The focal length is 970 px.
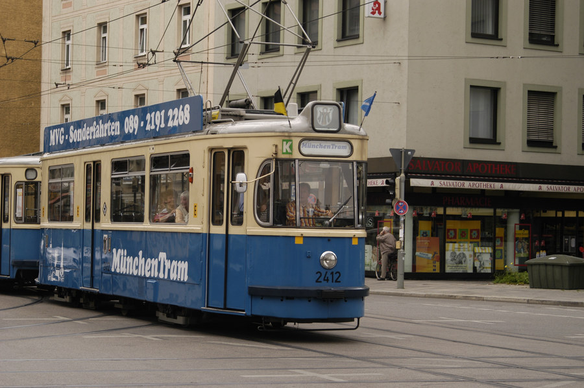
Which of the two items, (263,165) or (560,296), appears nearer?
(263,165)

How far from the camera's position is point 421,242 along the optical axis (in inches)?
1220

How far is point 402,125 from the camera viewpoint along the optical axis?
30.0 meters

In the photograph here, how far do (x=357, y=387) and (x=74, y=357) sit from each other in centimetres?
339

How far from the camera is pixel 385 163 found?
30.4m

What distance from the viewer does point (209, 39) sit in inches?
1491

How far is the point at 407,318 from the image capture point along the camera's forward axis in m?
16.6

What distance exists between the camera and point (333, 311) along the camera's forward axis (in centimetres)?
1197

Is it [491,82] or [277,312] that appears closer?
[277,312]

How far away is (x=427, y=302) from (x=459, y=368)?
11909 mm

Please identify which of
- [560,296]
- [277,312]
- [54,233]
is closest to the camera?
[277,312]

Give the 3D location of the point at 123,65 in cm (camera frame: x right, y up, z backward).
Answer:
(-732, 560, -4209)

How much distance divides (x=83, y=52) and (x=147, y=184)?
1252 inches

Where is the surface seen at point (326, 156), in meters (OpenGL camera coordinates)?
(0.44, 0.47, -12.20)

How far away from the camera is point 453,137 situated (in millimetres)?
30781

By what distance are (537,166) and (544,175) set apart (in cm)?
37

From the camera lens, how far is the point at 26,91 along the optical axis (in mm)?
50750

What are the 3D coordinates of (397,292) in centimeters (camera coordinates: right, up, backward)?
(267, -251, -2455)

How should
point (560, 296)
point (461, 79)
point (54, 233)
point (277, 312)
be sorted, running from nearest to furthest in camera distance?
point (277, 312) → point (54, 233) → point (560, 296) → point (461, 79)

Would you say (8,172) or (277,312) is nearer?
(277,312)

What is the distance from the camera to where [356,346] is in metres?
12.0

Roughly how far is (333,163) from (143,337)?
3.33m

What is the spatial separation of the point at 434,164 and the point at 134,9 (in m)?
17.3
